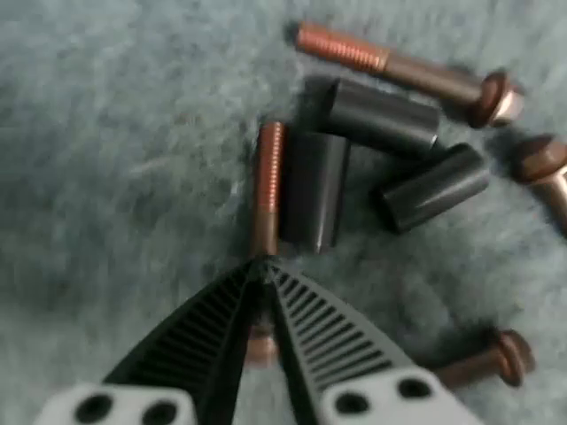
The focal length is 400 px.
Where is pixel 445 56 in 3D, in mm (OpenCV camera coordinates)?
(58, -57, 146)

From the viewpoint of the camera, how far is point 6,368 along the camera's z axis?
0.135 m

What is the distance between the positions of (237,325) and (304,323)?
18 millimetres

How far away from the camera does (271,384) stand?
14.5cm

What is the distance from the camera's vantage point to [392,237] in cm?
14.6

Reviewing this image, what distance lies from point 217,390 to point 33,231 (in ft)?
0.298

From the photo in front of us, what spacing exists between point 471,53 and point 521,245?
7.4 centimetres

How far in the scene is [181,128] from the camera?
0.137 metres

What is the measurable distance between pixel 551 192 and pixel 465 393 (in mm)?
81

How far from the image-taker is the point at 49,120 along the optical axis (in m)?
0.133

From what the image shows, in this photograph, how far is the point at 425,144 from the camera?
13.4 cm

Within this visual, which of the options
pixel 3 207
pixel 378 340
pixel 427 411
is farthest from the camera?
pixel 3 207

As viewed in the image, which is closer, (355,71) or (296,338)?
(296,338)

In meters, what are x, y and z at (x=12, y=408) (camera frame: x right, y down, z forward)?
(-0.093, 0.067, 0.136)

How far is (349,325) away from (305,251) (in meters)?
0.050

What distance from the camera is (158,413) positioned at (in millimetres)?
71

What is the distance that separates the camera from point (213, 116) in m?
0.138

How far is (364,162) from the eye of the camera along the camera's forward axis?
0.473ft

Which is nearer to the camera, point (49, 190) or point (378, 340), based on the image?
point (378, 340)

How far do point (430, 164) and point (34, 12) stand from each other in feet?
0.465

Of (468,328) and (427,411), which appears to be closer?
(427,411)

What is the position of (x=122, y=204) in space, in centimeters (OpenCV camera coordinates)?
(-5.5, -0.3, 13.6)

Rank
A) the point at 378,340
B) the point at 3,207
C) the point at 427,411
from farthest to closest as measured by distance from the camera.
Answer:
the point at 3,207 > the point at 378,340 > the point at 427,411
